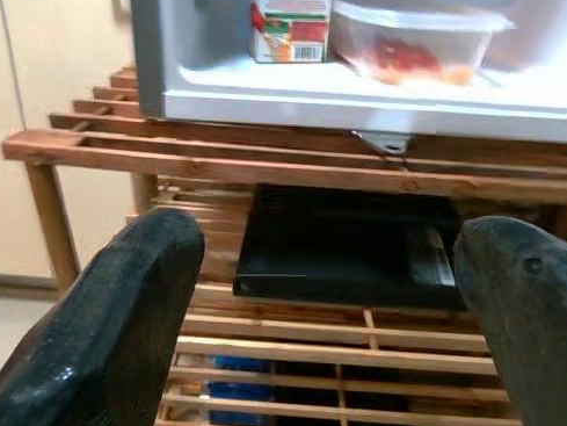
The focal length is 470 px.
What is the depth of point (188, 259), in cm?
9.0
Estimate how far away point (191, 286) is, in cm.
9.7
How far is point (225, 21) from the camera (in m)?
0.499
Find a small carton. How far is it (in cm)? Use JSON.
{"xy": [292, 16], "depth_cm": 43.9}
